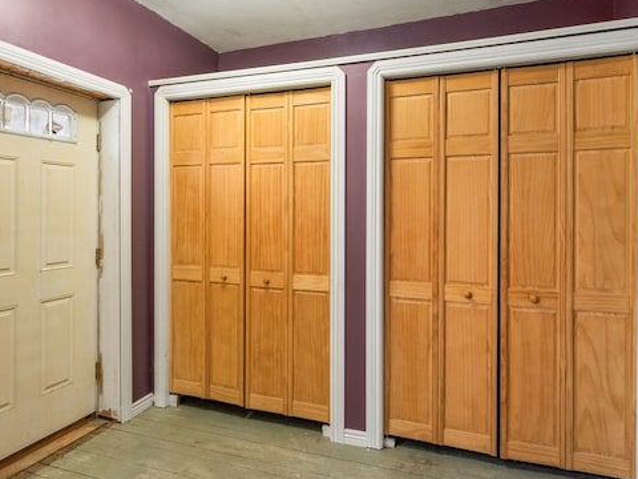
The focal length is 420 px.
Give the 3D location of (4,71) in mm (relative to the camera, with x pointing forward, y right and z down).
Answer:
(1992, -1556, -833)

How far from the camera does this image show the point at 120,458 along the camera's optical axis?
7.42ft

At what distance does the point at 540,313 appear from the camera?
2148 millimetres

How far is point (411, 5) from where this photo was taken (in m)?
2.79

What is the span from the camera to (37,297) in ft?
7.39

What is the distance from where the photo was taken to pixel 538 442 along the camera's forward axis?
2172mm

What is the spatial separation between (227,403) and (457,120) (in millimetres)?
2284

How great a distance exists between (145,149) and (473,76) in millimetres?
2047

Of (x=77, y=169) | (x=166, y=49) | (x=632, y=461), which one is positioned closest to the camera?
(x=632, y=461)

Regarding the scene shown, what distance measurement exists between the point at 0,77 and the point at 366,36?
2.39 m

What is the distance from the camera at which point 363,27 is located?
10.2 feet

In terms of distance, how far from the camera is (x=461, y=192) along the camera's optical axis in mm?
2231

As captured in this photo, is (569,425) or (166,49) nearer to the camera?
(569,425)

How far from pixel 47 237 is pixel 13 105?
706 millimetres

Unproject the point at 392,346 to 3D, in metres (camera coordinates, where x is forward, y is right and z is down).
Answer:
(2.40, 0.41, 0.59)

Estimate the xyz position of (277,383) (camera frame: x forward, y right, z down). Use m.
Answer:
(2.63, -0.26, 0.88)

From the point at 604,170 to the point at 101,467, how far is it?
2873mm

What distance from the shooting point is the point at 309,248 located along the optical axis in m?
2.53

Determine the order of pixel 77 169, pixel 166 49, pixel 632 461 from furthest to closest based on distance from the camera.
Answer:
pixel 166 49 > pixel 77 169 > pixel 632 461

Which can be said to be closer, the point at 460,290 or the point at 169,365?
the point at 460,290

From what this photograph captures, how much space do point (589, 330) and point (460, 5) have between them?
2.18m

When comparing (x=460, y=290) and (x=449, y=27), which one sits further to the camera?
(x=449, y=27)

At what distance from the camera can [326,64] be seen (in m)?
2.35
